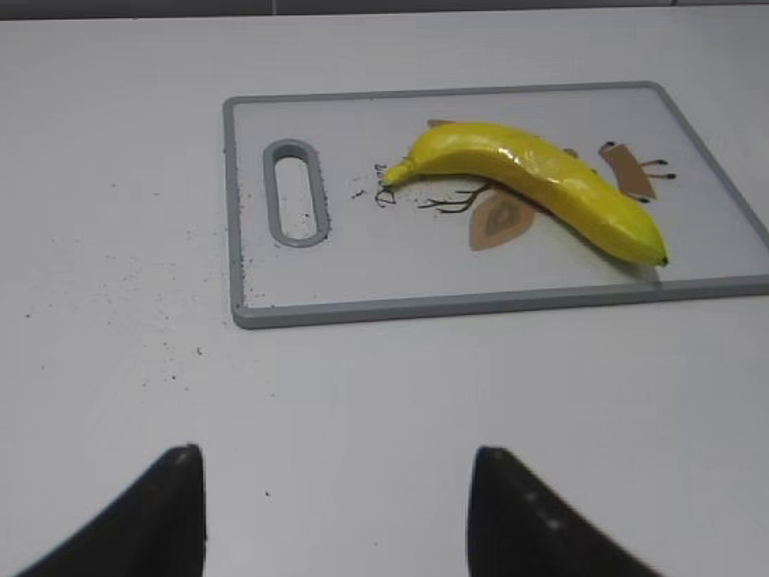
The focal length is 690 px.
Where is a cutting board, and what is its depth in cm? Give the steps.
Pixel: (363, 252)
Opposite edges: (229, 213), (738, 193)
Apparent span = sqrt((738 - 229)^2 + (213 - 193)^2) = 509 px
True span: about 35.9 cm
Distance = focal length * true span / apparent span = 690 * 35.9 / 509 = 48.7 cm
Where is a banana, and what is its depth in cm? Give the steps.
Pixel: (506, 154)
Opposite edges: (413, 146), (651, 219)
Apparent span = sqrt((651 - 413)^2 + (219 - 146)^2) = 249 px
True span: about 16.3 cm
Distance = focal length * true span / apparent span = 690 * 16.3 / 249 = 45.2 cm
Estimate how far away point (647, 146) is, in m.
0.525
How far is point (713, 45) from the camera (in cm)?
61.8
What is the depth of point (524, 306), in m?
0.428
